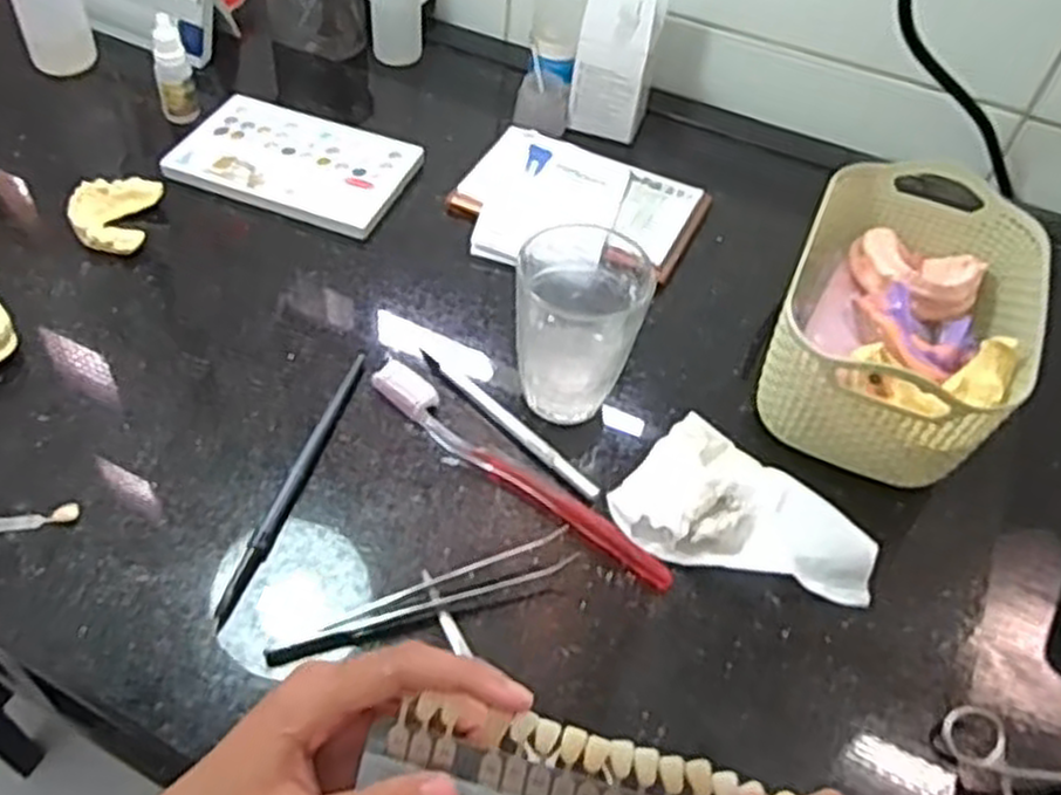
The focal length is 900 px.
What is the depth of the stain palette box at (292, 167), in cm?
62.4
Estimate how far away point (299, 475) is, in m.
0.45
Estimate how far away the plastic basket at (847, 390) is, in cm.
49.1
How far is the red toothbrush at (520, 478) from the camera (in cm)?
46.6
